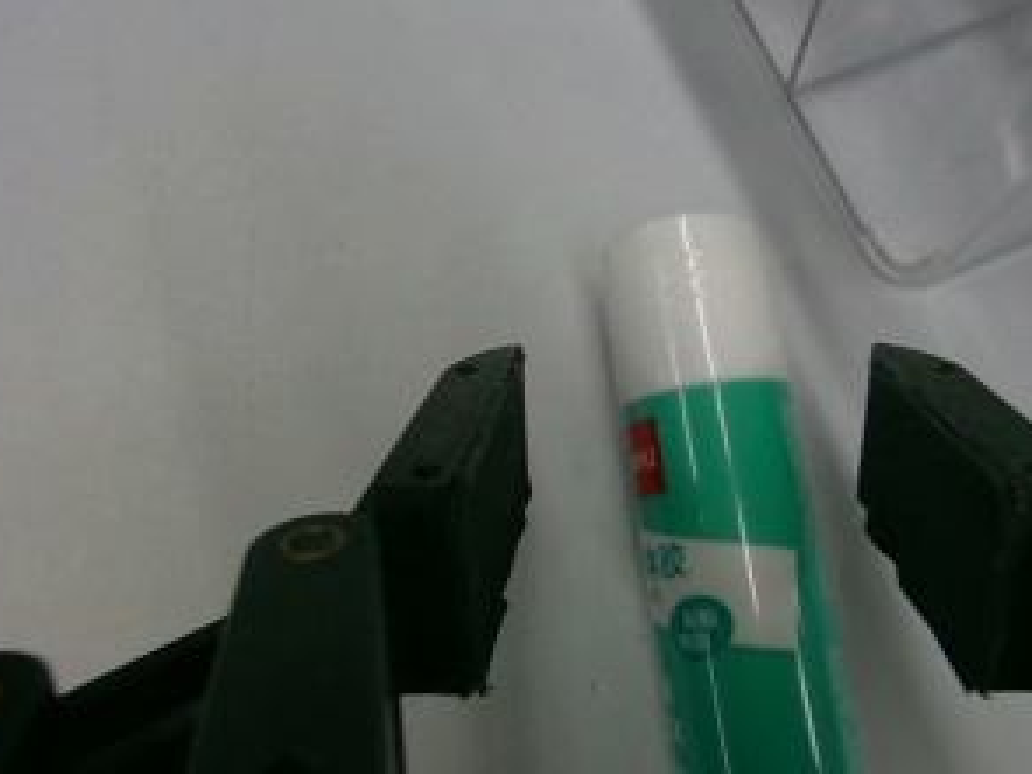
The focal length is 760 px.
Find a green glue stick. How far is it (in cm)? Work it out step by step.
Position in the image: (732, 572)
Edges: (640, 515), (801, 486)
Size in the image = sqrt((801 - 640)**2 + (515 - 486)**2) = 164 px
Physical size ~ 2.2 cm
Distance from the camera = focal length * physical size / size in the image = 760 * 2.2 / 164 = 10.2 cm
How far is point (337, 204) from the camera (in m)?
0.14
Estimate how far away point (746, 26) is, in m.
0.15
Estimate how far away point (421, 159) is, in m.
0.14
